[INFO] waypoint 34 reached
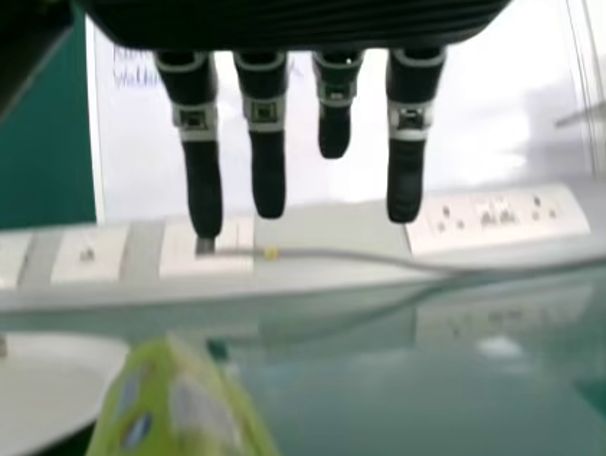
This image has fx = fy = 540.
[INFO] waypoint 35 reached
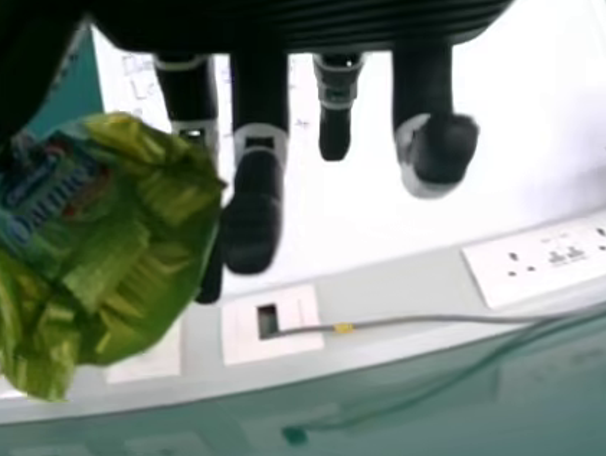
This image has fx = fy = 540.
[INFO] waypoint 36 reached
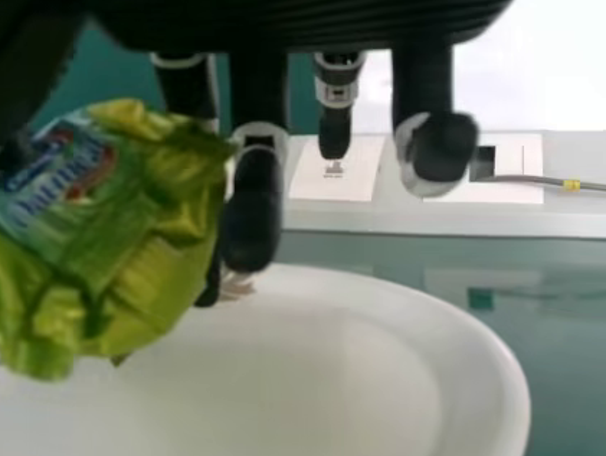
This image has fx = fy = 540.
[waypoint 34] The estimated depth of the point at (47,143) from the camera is 635 mm.
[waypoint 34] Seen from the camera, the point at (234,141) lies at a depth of 652 mm.
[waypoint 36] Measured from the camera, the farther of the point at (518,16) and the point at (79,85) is the point at (79,85).
